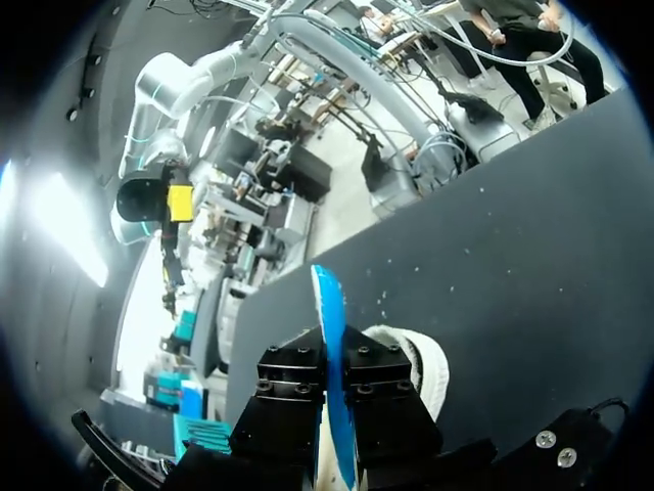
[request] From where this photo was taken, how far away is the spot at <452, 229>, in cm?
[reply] about 18.3 cm
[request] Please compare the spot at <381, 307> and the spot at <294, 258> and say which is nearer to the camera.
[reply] the spot at <381, 307>
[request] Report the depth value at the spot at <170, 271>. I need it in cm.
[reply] about 20.4 cm
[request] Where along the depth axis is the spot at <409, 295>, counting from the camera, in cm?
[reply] about 19.5 cm
